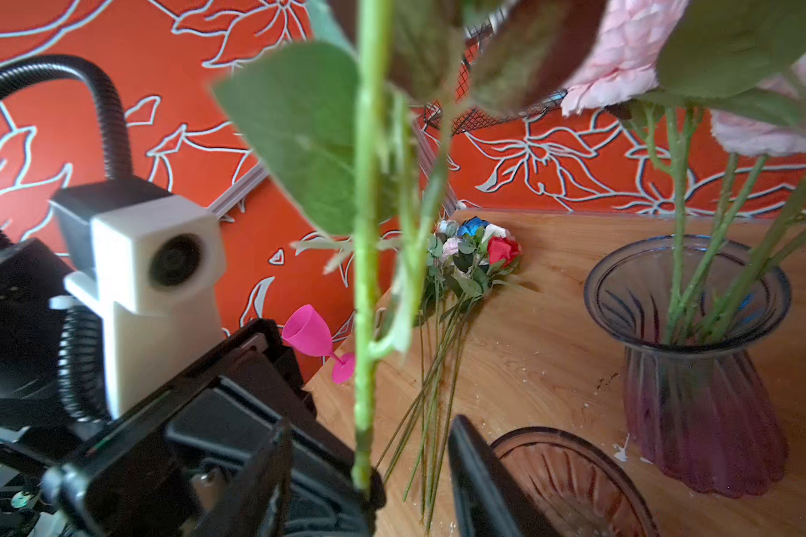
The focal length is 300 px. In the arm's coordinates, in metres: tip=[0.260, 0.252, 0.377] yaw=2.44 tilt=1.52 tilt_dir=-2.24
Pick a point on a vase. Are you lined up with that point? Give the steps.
Vase: pixel (703, 426)
Spot straight below the gripper: below the picture
Error right in the picture ≈ 0.138 m
Error up in the picture ≈ 0.094 m
Picture right, in the arm's axes = (cos(yaw), sin(yaw)) = (cos(2.44), sin(2.44)) = (-0.764, 0.645)
Picture up, in the arm's axes = (-sin(yaw), cos(yaw)) = (-0.645, -0.764)
Move = error right × picture right + error up × picture up = 0.138 × (-0.764, 0.645) + 0.094 × (-0.645, -0.764) = (-0.166, 0.017) m
Target = tip + move = (0.260, 0.252) + (-0.166, 0.017) = (0.094, 0.269) m
Length of the move = √((-0.166)² + 0.017²) = 0.167 m
Lined up (within 0.02 m)? 0.167 ≥ 0.02, so no
